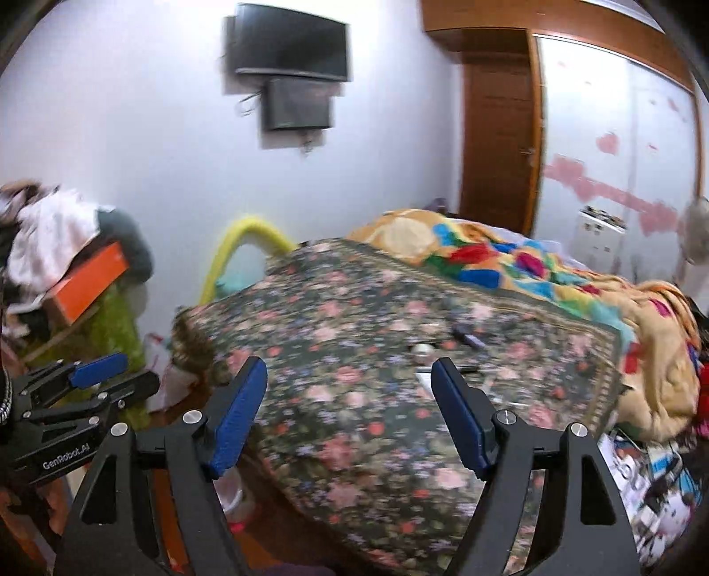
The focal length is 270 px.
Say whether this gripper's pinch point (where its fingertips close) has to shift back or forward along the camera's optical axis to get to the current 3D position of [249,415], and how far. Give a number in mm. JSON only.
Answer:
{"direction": "back", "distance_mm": 37}

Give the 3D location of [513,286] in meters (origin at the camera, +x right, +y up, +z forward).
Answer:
(0.421, 0.018, 0.594)

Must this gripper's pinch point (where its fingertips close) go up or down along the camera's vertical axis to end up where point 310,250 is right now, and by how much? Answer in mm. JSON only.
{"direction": "up", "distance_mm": 174}

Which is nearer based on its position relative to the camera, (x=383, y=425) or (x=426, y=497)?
(x=426, y=497)

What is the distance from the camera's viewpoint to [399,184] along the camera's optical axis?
202.9 centimetres

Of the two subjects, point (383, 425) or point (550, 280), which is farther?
point (550, 280)

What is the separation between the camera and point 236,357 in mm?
505

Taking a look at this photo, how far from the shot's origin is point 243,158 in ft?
3.69

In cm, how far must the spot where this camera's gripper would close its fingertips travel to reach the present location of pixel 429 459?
31.8

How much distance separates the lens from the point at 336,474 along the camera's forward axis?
358 mm

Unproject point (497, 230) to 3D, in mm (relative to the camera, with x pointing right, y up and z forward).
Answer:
(726, 298, 1142)

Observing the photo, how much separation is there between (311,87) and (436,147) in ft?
5.13

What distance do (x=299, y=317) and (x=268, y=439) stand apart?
0.955ft

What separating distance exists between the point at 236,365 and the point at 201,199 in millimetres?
903

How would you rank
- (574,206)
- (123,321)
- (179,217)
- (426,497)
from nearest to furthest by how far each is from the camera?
(426,497)
(123,321)
(179,217)
(574,206)

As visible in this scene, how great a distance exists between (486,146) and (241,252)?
2.52 meters

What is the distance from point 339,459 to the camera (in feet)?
1.19

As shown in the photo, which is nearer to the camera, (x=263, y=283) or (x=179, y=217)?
(x=263, y=283)

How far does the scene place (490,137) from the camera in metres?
2.15

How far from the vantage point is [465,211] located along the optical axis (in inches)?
107.67

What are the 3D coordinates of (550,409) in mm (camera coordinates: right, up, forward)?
(379, -216, 366)

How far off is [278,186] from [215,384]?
111.1cm

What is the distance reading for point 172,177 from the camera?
0.92 m

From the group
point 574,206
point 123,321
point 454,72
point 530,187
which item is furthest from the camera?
point 454,72

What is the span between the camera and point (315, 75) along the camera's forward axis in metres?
1.08

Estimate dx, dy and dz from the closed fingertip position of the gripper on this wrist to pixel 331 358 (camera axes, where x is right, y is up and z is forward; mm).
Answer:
(-30, -96, 414)

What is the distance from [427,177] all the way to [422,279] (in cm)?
197.1
